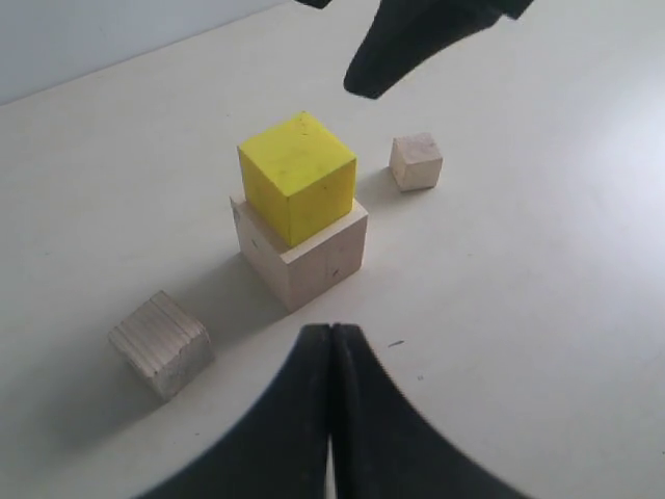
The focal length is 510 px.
Operator: Suppose a tracker confused the two and placed the large cube at (298, 272) at the small pale wood cube at (164, 343)'s location. In the image, is its error toward the right or left?
Robot: Left
Operator: From the camera's view, to catch the small pale wood cube at (164, 343) before it topples sideways into the yellow cube at (298, 171), put the support on its left or right side?
Robot: Right
